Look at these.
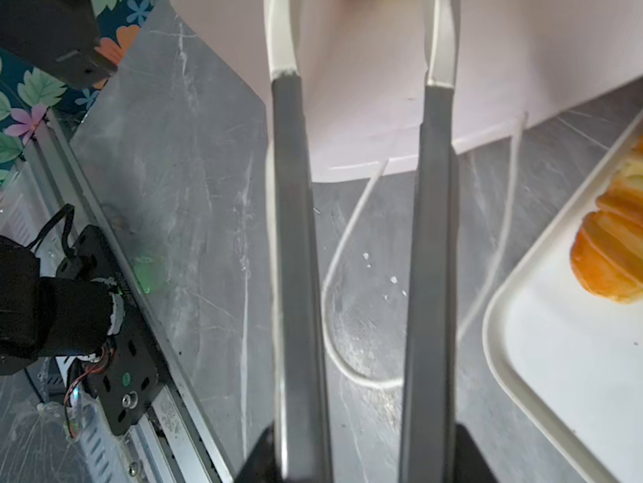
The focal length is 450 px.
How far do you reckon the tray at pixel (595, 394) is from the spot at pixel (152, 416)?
346 millimeters
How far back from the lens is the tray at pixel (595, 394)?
231 millimeters
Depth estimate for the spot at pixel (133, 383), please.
424 millimeters
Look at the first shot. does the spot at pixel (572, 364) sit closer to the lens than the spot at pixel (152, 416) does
yes
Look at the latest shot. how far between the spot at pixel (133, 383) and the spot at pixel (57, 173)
305 millimeters
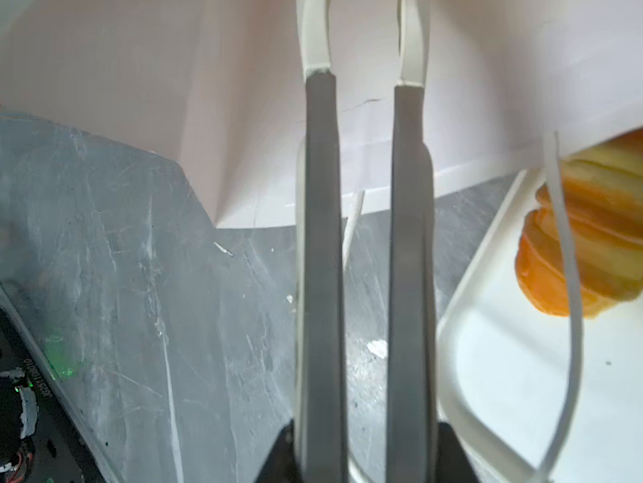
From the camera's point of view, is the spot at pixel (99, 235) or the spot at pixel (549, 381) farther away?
the spot at pixel (99, 235)
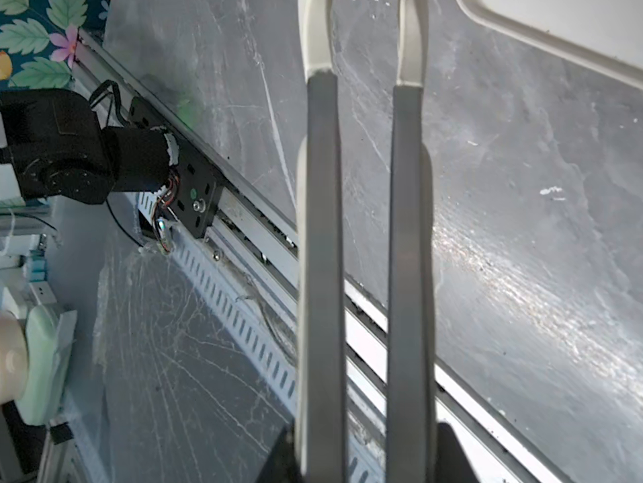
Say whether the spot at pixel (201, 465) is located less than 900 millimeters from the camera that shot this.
yes
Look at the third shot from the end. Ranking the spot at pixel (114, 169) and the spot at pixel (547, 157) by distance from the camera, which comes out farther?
the spot at pixel (114, 169)
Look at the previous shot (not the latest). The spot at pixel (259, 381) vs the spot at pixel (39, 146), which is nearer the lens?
the spot at pixel (259, 381)
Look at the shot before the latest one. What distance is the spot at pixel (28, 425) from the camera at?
392 millimeters
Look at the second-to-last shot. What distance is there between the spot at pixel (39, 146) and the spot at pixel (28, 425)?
230 millimeters
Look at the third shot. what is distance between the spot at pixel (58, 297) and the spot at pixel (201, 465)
430 millimeters
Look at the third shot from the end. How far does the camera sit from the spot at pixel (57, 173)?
590 millimeters
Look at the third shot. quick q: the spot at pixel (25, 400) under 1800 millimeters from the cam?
yes
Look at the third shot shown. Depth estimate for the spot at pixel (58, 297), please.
781 millimeters
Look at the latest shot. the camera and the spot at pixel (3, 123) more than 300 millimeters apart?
yes
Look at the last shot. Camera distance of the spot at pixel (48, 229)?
790 millimeters
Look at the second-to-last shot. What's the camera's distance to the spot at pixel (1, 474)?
414 millimeters
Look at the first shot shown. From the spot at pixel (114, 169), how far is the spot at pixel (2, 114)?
214 millimeters
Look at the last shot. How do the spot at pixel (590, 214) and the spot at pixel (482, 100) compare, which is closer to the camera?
the spot at pixel (590, 214)
